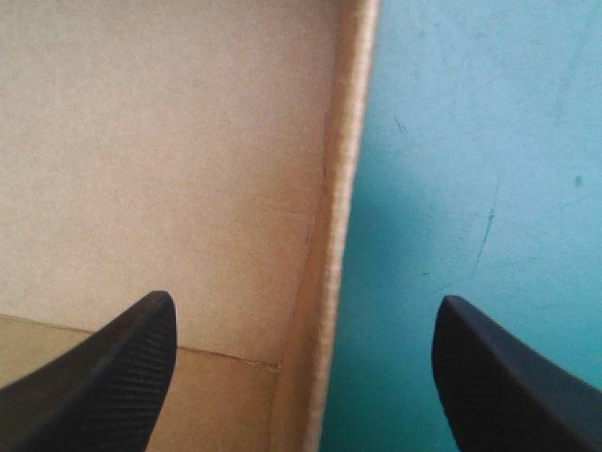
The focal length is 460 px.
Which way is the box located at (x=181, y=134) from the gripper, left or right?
left
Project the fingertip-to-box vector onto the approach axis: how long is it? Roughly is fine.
approximately 0.10 m
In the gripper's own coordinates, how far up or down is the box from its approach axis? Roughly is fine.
up 0.03 m
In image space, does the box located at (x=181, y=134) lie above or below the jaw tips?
above
